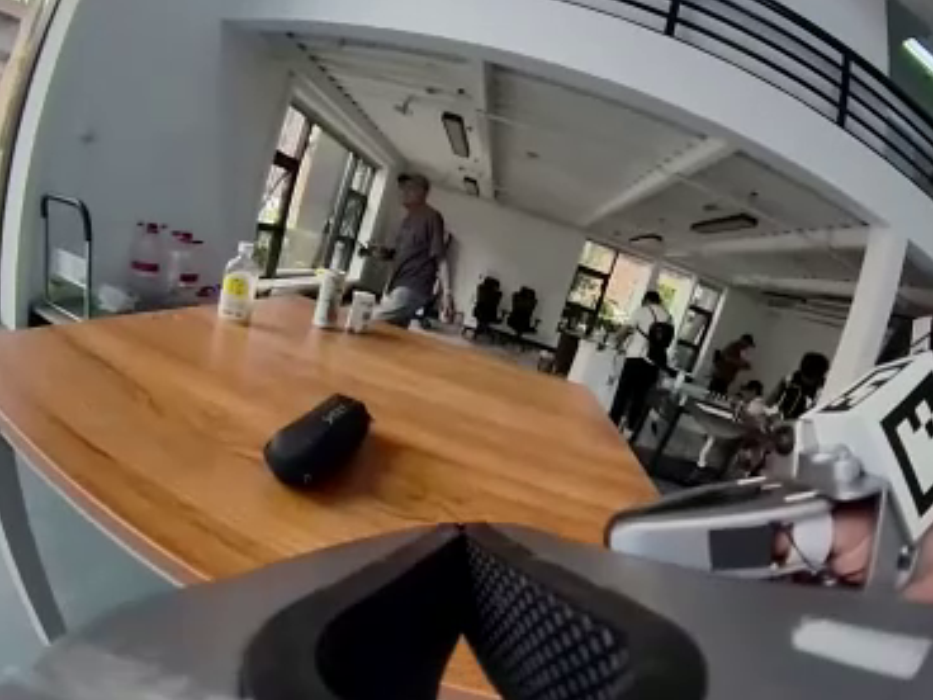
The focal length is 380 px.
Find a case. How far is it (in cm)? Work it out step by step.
Location: (315, 442)
Edges: (301, 414), (341, 473)
Size in pixels = √((341 - 301)² + (473 - 414)²) = 71 px
Real size ≈ 7.5 cm
Distance from the camera = focal length × real size / size in pixels = 380 × 7.5 / 71 = 40.1 cm
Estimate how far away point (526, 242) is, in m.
5.78
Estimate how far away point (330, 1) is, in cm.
209.8
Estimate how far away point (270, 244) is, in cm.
404.5
